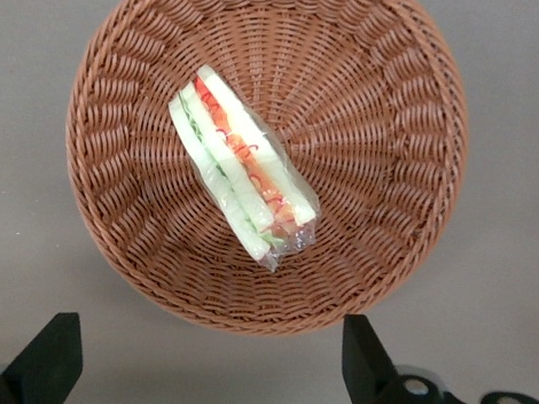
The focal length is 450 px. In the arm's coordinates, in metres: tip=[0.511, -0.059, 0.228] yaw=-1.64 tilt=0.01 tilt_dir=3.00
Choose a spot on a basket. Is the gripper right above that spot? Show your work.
Basket: pixel (318, 39)
Where the gripper would land: (227, 232)
Gap right in the image ≈ 0.069 m
Gap up in the image ≈ 0.125 m
Image right, in the arm's axes = (cos(yaw), sin(yaw)) = (cos(-1.64), sin(-1.64)) = (-0.069, -0.998)
Image up, in the arm's axes = (-sin(yaw), cos(yaw)) = (0.998, -0.069)
Move = gap right × image right + gap up × image up = 0.069 × (-0.069, -0.998) + 0.125 × (0.998, -0.069) = (0.120, -0.077) m
Goal = tip + move = (0.511, -0.059) + (0.120, -0.077) = (0.631, -0.136) m
Distance to move = √(0.120² + (-0.077)²) = 0.143 m
Lined up (within 0.02 m)? 0.143 ≥ 0.02, so no
